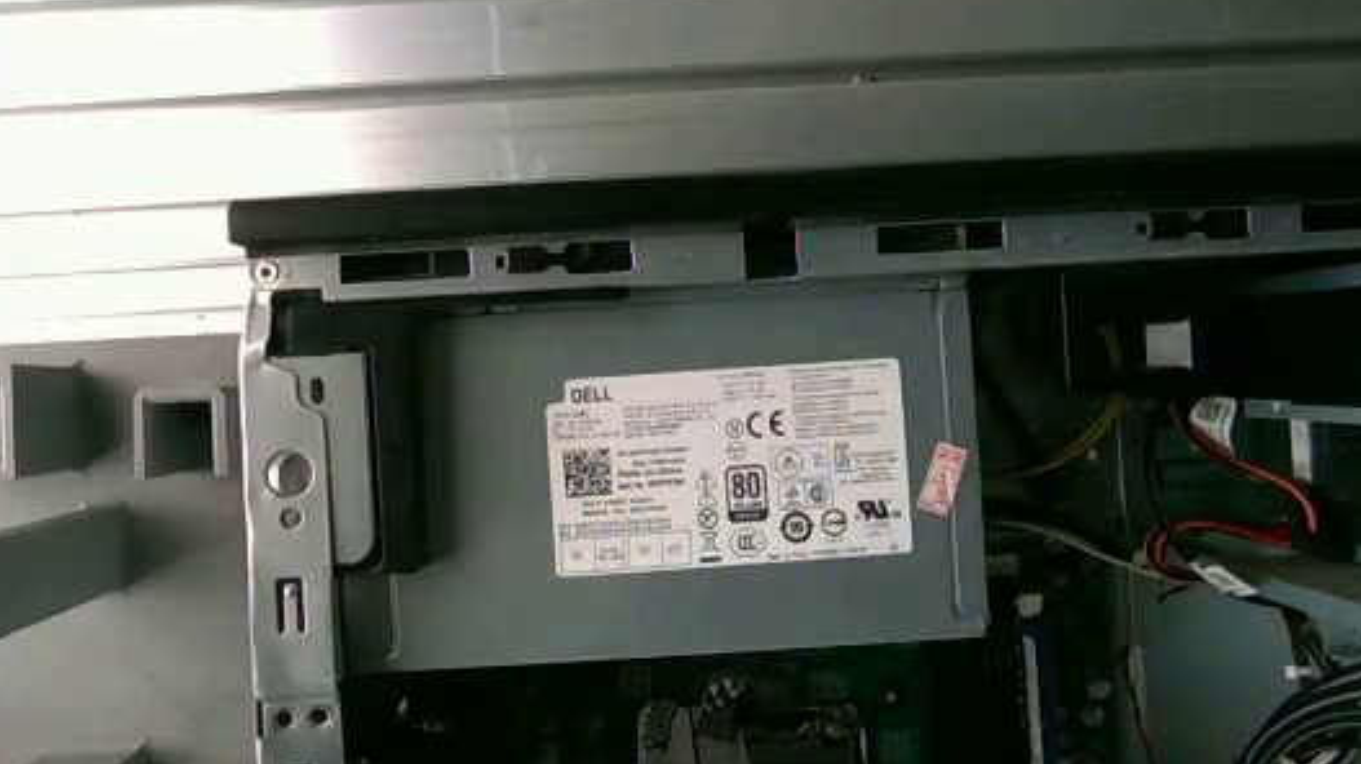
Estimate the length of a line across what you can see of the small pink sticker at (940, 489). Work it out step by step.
True size: about 1.6 cm
Edge pixels: (932, 514), (955, 445)
Apparent size = sqrt((955 - 932)^2 + (514 - 445)^2) = 73 px
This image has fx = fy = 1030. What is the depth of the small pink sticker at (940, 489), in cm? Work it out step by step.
Depth = focal length * true size / apparent size = 1030 * 1.6 / 73 = 22.6 cm
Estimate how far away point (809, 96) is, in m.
0.38
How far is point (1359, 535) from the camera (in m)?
0.33
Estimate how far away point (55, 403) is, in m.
0.35
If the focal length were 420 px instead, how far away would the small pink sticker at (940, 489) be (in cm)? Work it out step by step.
Depth = focal length * true size / apparent size = 420 * 1.6 / 73 = 9.2 cm
